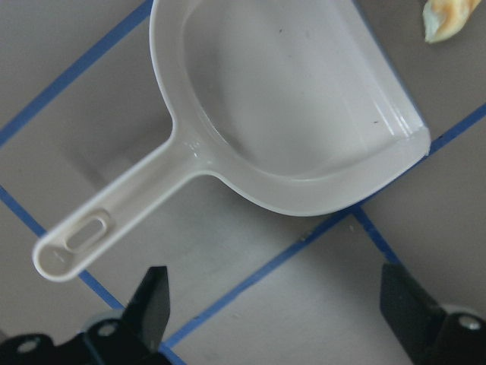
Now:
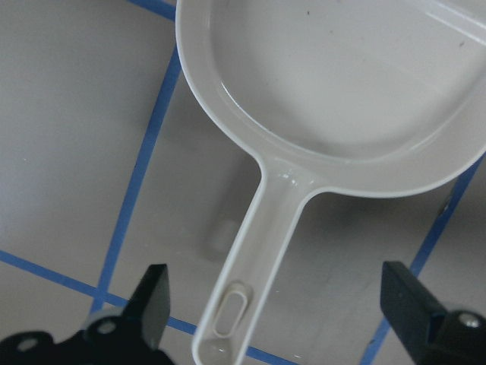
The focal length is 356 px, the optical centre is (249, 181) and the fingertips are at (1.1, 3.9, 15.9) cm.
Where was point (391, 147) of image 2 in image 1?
[286, 172]
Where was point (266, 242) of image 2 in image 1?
[149, 194]
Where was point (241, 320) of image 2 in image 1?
[93, 244]
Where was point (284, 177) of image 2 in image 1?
[189, 147]
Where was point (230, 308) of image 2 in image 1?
[87, 229]
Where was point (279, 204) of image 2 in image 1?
[173, 166]
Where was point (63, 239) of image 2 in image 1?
out of view
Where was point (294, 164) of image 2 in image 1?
[203, 141]
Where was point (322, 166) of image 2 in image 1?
[227, 158]
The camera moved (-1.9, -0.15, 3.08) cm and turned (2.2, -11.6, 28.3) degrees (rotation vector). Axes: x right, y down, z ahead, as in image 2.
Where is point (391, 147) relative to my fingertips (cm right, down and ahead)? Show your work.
Same point in image 1: (286, 172)
Lens distortion: small
With the camera's turn undone = (286, 172) rotated by (-2.2, 11.6, -28.3) degrees = (353, 150)
Shift in x = 353 - 391 = -38 px
Pixels from centre = 353 - 249 = 104 px
Depth = (focal length * move right - pixels from centre * move ahead) / shift = (356 * (-1.9) - 104 * 3.08) / (-38) = (-676.4 - 320.32) / (-38) = -996.72 / (-38) = 26.2 cm
Right of the camera = (x - centre x) * depth / focal length = (391 - 249) * 26.2 / 356 = 10.5 cm
Down from the camera = (y - centre y) * depth / focal length = (147 - 181) * 26.2 / 356 = -2.5 cm
From the fingertips = (right, down, depth) - fingertips = (10.5, -2.5, 26.2) - (1.1, 3.9, 15.9) = (9.4, -6.4, 10.3) cm
If I closed now, would that point be between the fingertips? no
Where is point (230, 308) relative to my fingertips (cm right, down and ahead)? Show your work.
Same point in image 1: (87, 229)
Lens distortion: small
With the camera's turn undone = (87, 229) rotated by (-2.2, 11.6, -28.3) degrees = (206, 290)
Shift in x = 206 - 230 = -24 px
Pixels from centre = 206 - 249 = -43 px
Depth = (focal length * move right - pixels from centre * move ahead) / shift = (356 * (-1.9) - (-43) * 3.08) / (-24) = (-676.4 - (-132.44)) / (-24) = -543.96 / (-24) = 22.7 cm
Right of the camera = (x - centre x) * depth / focal length = (230 - 249) * 22.7 / 356 = -1.2 cm
Down from the camera = (y - centre y) * depth / focal length = (308 - 181) * 22.7 / 356 = 8.1 cm
From the fingertips = (right, down, depth) - fingertips = (-1.2, 8.1, 22.7) - (1.1, 3.9, 15.9) = (-2.3, 4.2, 6.8) cm
If I closed now, would that point be between the fingertips? no
